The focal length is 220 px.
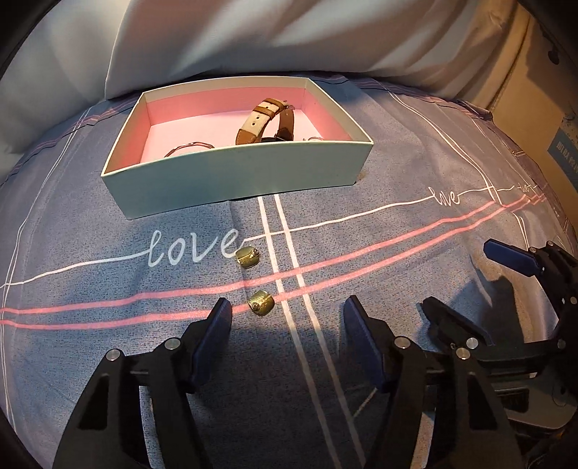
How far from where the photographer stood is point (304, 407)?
0.09 meters

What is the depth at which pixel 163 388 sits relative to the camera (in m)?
0.05

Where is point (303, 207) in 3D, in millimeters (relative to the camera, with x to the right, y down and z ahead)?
(11, -26, 168)

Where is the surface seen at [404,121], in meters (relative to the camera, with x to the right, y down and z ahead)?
(0.181, -0.191, 0.275)

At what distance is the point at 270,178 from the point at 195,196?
5.5 cm

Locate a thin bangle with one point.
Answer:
(187, 145)

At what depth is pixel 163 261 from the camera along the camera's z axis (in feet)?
0.41

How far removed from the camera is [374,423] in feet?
0.28

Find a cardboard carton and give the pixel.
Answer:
[556, 144]

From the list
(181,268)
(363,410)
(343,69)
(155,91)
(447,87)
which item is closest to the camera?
(363,410)

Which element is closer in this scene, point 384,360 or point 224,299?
point 384,360

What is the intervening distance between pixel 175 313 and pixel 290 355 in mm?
68

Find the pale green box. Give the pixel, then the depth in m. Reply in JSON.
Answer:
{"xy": [235, 173], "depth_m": 0.141}

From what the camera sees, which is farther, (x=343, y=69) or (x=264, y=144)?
(x=343, y=69)

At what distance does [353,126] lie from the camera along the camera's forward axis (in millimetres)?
167

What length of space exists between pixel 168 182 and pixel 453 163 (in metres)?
0.33

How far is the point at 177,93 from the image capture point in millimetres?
182

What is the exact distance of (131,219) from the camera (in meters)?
0.14

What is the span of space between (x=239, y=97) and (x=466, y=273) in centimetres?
29.7

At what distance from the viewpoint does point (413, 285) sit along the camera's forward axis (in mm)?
135

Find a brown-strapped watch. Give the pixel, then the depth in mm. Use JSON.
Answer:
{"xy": [260, 119], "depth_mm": 144}
